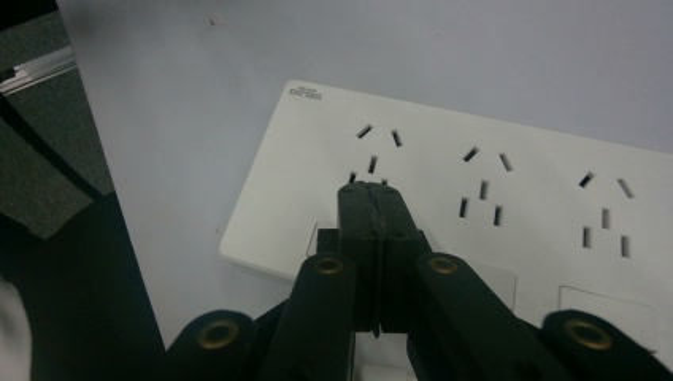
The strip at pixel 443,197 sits 13.2 centimetres from the camera.
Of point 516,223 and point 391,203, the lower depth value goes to point 391,203.
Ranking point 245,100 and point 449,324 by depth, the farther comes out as point 245,100.
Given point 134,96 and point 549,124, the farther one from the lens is point 134,96.
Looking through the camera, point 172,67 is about 20.0 centimetres away.
